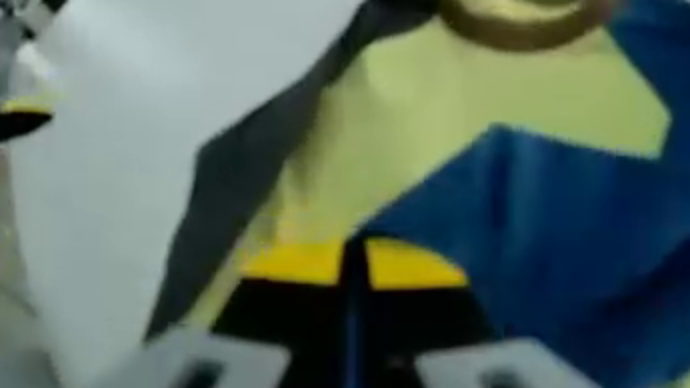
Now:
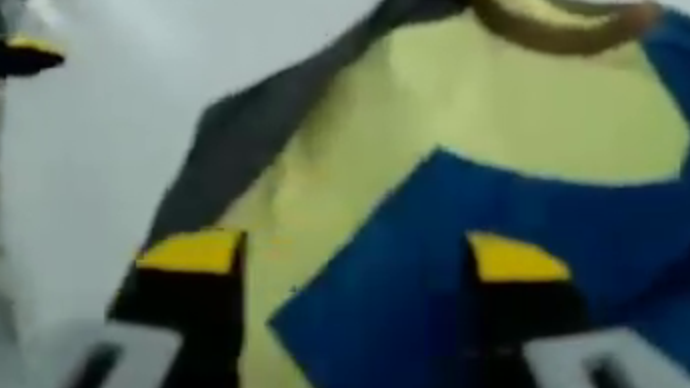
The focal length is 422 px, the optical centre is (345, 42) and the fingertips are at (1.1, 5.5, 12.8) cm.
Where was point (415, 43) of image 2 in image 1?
[388, 57]
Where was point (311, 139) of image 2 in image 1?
[302, 165]
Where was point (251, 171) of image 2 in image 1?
[250, 205]
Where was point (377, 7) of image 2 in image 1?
[349, 24]
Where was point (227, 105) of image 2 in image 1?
[217, 143]
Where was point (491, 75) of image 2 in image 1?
[464, 80]
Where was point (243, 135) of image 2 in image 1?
[237, 170]
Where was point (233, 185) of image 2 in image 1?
[235, 221]
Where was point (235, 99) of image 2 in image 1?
[224, 137]
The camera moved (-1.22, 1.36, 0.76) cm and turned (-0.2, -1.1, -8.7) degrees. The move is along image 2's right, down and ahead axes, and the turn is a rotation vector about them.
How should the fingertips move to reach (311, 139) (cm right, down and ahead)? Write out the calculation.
In image 1: (302, 165)
Lens distortion: small
With the camera's turn undone = (302, 165) rotated by (0.2, 1.1, 8.7) degrees = (292, 156)
Shift in x = 292 - 311 = -19 px
Pixels from centre = 292 - 345 = -53 px
Depth = (focal length * move right - pixels from centre * move ahead) / shift = (422 * (-1.22) - (-53) * 0.76) / (-19) = (-514.84 - (-40.28)) / (-19) = -474.56 / (-19) = 25.0 cm
Right of the camera: about -2.1 cm
Down from the camera: about 5.9 cm
From the fingertips = (right, down, depth) - fingertips = (-2.1, 5.9, 25.0) - (1.1, 5.5, 12.8) = (-3.2, 0.4, 12.2) cm
Would closing now pinch that exact spot? no
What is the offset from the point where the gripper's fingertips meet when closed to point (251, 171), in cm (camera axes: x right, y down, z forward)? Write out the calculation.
In image 1: (250, 205)
Lens distortion: too large to triangulate
Depth by eye: about 21.1 cm
Right of the camera: about -5.0 cm
Down from the camera: about 6.8 cm
From the fingertips = (right, down, depth) - fingertips = (-5.0, 6.8, 21.1) - (1.1, 5.5, 12.8) = (-6.1, 1.3, 8.3) cm
Would closing now pinch that exact spot? no
